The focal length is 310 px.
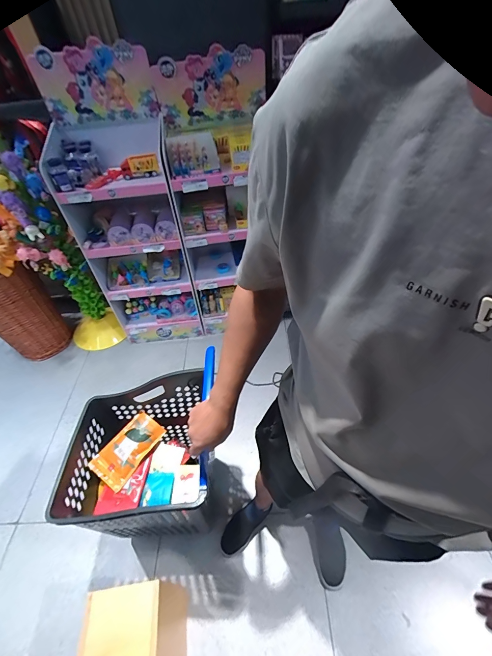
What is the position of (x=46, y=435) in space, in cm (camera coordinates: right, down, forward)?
(-95.4, 51.5, 146.0)

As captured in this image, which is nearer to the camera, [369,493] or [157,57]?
[369,493]

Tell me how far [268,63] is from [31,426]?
6.069ft

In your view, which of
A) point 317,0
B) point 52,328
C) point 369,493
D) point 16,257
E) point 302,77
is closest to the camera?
point 302,77

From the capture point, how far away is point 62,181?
1.12 meters

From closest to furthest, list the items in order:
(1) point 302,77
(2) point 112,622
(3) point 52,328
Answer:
(1) point 302,77
(2) point 112,622
(3) point 52,328

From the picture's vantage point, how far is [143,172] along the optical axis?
1.24 m

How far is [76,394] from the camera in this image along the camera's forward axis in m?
1.52

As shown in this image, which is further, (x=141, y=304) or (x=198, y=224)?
(x=141, y=304)

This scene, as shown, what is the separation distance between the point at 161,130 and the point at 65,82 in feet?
1.07

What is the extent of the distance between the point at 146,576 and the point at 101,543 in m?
0.21

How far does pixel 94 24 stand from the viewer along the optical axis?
102.6cm

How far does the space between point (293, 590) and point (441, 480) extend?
108.4cm

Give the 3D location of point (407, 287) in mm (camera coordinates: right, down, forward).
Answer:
(115, -29, 218)

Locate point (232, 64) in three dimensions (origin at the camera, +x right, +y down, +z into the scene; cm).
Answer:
(-4.7, -90.8, 105.2)

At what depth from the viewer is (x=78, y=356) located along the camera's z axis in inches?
67.59

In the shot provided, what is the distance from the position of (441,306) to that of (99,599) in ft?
3.44

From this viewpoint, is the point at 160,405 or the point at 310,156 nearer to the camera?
the point at 310,156

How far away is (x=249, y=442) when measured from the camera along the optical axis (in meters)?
1.35

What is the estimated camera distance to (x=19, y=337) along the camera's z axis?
1.56 meters

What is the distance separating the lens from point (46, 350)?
5.579 ft

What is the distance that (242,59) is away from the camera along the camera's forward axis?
3.473ft

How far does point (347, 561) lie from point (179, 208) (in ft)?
4.91
